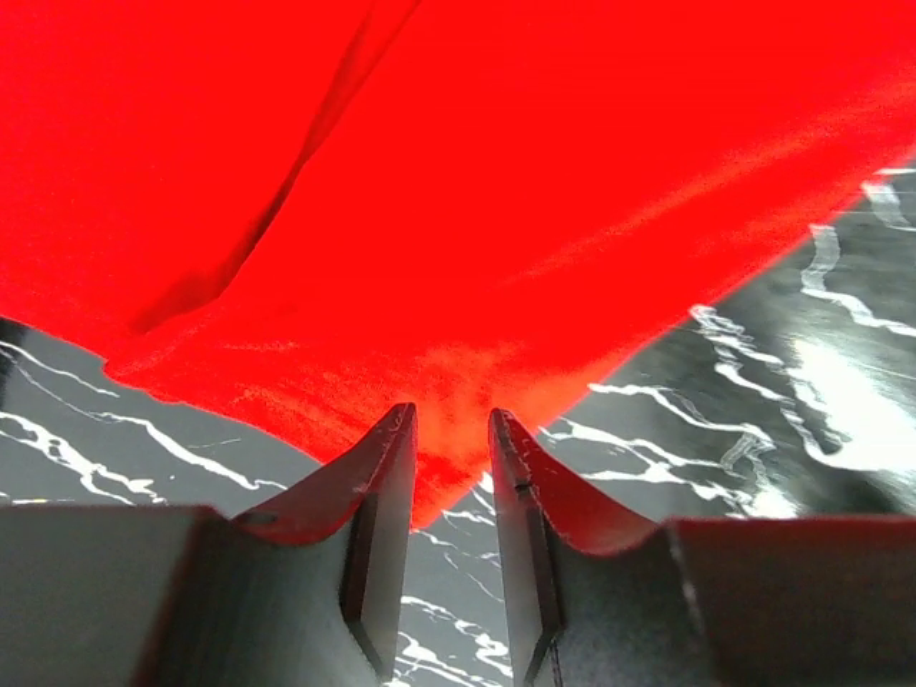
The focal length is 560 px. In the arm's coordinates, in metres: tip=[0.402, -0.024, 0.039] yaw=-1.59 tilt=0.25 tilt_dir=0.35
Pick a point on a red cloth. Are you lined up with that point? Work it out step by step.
Red cloth: at (523, 179)
Going straight down, the gripper lands at: (458, 386)
Error right in the picture ≈ 0.014 m
Error up in the picture ≈ 0.062 m
Picture right, in the arm's axes = (cos(yaw), sin(yaw)) = (cos(-1.59), sin(-1.59)) = (-0.019, -1.000)
Picture up, in the arm's axes = (-sin(yaw), cos(yaw)) = (1.000, -0.019)
Move = error right · picture right + error up · picture up = 0.014 · (-0.019, -1.000) + 0.062 · (1.000, -0.019) = (0.062, -0.015) m
Target = tip + move = (0.402, -0.024) + (0.062, -0.015) = (0.464, -0.039) m
Length of the move = √(0.062² + (-0.015)²) = 0.064 m
Lined up (within 0.02 m)? 0.064 ≥ 0.02, so no
